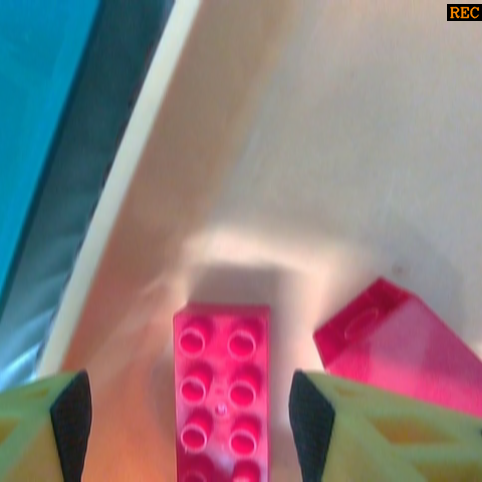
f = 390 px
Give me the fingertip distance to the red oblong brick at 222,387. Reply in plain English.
roughly 1.6 in
